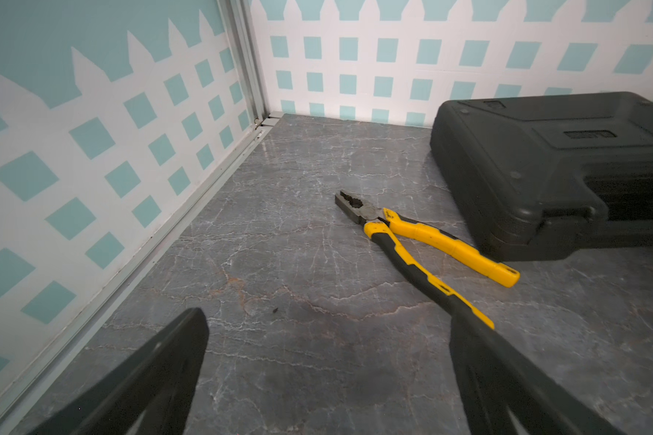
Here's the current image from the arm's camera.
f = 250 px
To bring the tool in line with the black case at x=541, y=165, nudge it right.
Along where the gripper points, the separation between its tips and the black case at x=541, y=165 is 13.3 cm.
